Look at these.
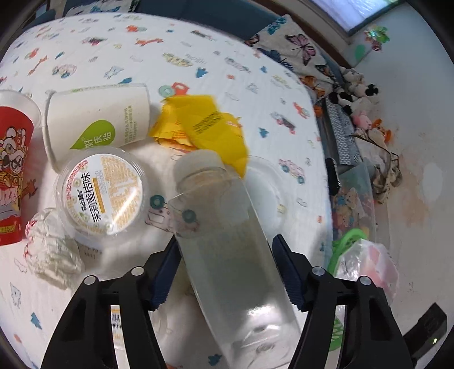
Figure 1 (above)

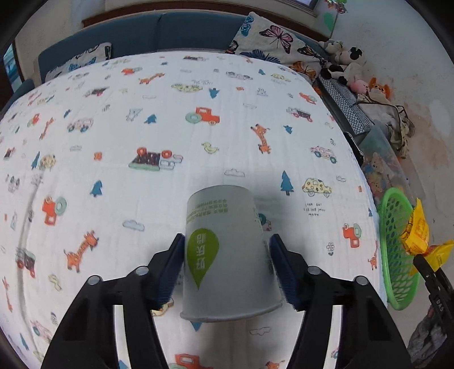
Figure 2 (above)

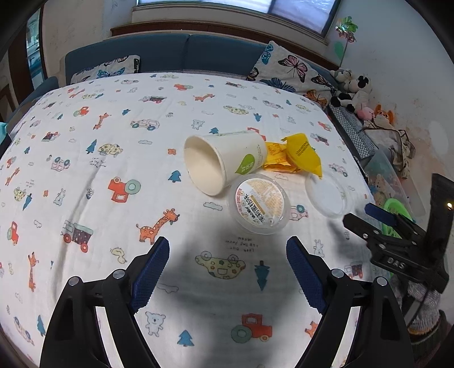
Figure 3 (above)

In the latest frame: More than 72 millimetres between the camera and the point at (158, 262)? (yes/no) Yes
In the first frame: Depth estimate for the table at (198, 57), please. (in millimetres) 219
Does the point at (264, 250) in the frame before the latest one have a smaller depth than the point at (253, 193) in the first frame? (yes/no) Yes
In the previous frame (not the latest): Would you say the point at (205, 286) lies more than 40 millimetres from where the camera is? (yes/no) Yes
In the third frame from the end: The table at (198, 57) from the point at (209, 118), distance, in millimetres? 204
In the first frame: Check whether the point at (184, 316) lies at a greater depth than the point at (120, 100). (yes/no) Yes
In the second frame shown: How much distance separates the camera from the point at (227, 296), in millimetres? 78
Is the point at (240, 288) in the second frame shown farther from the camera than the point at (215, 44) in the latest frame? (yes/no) No
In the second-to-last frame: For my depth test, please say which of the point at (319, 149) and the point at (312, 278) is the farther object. point at (319, 149)
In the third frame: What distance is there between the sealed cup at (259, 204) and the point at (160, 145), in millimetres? 164
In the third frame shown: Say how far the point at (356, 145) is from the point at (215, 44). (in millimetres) 1083
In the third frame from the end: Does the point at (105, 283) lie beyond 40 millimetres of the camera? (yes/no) Yes
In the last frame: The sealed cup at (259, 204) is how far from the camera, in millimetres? 181
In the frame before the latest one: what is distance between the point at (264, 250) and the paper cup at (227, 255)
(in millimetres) 26
